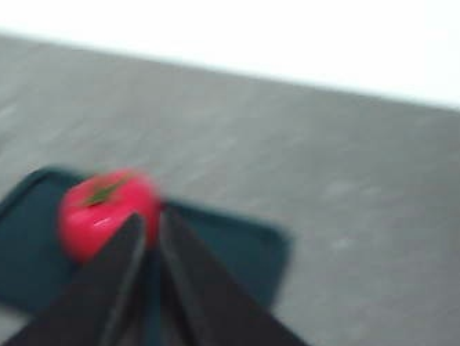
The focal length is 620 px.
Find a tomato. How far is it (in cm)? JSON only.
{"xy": [107, 213], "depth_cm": 48.6}
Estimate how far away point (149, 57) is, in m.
0.866
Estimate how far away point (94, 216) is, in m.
0.485
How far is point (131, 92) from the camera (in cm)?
78.6
